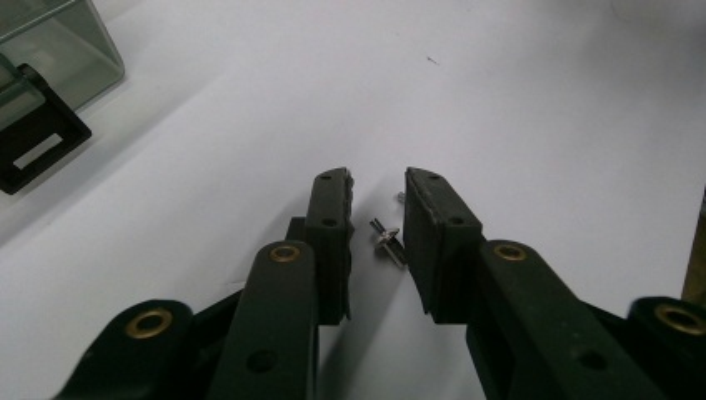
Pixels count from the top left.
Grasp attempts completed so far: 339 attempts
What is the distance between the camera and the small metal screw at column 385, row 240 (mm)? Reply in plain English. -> 111 millimetres or so.
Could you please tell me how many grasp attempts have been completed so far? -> 339 attempts
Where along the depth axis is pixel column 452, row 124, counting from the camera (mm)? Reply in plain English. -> Pixel column 452, row 124 sits about 140 millimetres away.
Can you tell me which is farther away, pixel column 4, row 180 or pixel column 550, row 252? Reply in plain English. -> I think pixel column 550, row 252.
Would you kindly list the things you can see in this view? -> I can see a black two-fingered gripper, small metal hardware, a clear container with a black part, and a white surface.
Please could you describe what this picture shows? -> A black gripper with two padded fingers is held open over small metal hardware on a white surface, with a clear container off to one side.
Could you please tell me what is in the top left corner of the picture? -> A clear container with a black part
